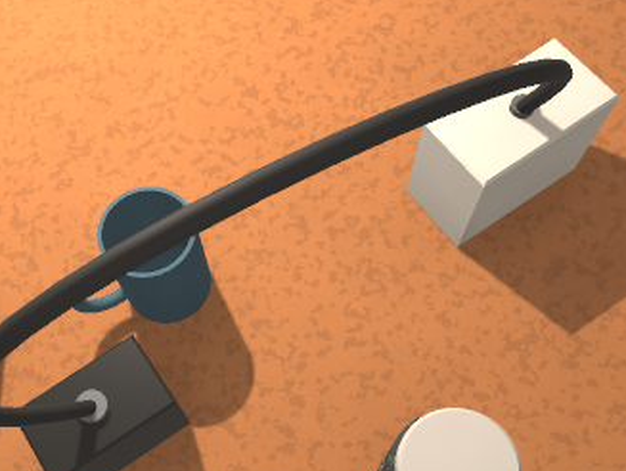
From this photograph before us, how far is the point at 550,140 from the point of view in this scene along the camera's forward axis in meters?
0.516

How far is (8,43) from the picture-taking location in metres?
0.666

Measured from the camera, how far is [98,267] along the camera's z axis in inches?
9.78

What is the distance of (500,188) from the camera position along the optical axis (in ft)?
1.732

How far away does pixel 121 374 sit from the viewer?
47.1 cm

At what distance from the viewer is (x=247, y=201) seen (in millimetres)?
259

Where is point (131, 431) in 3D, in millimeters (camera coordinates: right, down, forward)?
(-112, 121, 457)

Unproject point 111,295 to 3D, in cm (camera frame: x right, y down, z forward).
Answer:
(-14.4, 4.3, 53.7)

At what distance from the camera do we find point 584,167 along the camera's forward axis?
2.012ft

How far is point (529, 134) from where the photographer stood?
51.6 centimetres

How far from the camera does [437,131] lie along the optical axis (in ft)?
1.699
